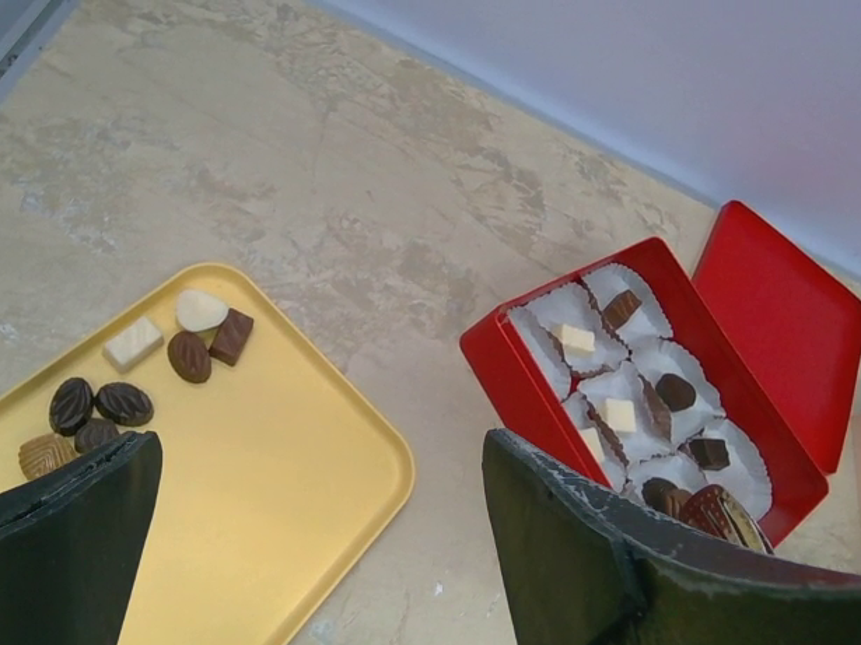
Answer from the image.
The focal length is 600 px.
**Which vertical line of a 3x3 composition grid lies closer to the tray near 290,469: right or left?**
left

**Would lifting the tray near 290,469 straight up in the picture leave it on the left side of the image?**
yes

